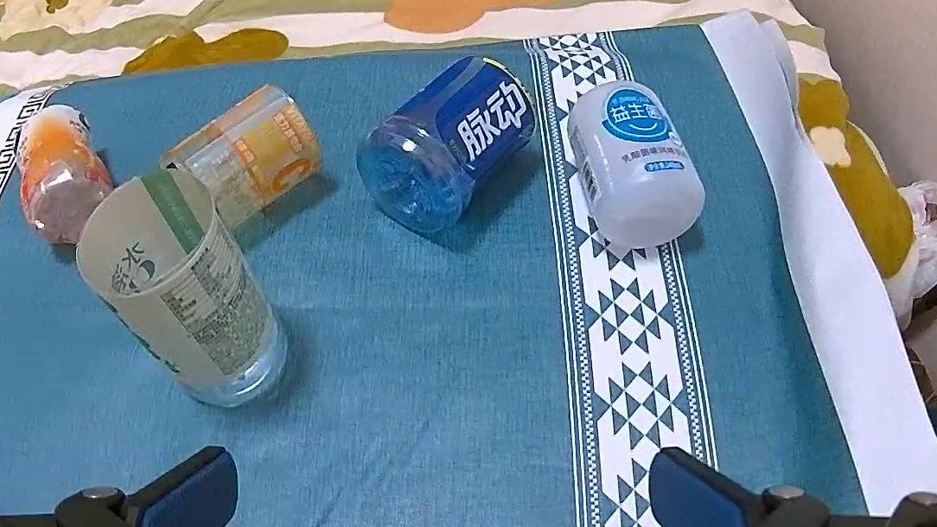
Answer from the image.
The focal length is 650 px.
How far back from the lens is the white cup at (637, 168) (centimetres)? About 30.3 cm.
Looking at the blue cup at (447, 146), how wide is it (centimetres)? About 6.0 cm.
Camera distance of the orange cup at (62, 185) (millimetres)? About 328 mm.
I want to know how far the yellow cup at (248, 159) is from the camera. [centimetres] About 32.7 cm.
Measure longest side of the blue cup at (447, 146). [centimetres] About 10.3 cm.
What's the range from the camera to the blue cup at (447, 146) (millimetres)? About 314 mm.
